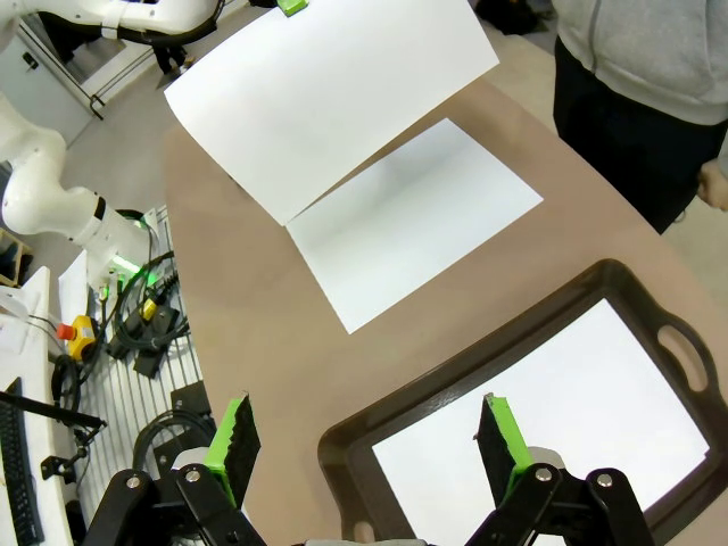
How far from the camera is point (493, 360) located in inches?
16.18

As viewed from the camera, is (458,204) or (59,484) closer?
(458,204)

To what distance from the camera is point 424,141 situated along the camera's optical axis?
579mm

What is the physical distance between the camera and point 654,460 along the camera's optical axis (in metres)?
0.310

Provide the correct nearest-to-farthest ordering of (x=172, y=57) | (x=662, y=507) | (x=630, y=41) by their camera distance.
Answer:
(x=662, y=507), (x=630, y=41), (x=172, y=57)

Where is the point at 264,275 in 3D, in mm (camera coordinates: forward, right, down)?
(562, -142, -10)

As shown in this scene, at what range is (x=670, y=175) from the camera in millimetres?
523

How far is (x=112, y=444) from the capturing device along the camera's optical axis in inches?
26.88

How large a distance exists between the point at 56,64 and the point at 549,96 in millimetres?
4121

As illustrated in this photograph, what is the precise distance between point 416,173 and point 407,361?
0.869 ft

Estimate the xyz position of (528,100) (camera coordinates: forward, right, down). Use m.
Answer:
(1.697, 0.761, -0.856)

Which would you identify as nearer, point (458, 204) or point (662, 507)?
point (662, 507)

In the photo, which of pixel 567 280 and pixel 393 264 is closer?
pixel 567 280

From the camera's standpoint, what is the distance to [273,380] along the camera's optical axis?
1.597 feet

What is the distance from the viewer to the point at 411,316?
46.9 cm

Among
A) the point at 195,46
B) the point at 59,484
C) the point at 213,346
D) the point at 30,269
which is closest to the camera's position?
the point at 213,346

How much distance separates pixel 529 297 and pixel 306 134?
0.294 m

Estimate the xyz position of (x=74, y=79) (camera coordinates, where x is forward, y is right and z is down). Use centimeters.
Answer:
(291.8, -284.9, -199.1)

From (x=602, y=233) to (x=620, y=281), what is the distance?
0.076 meters

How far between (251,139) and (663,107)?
0.533m

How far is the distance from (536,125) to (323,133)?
33.5 centimetres

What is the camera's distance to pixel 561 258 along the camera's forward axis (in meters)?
0.440

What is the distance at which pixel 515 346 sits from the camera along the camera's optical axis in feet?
1.342
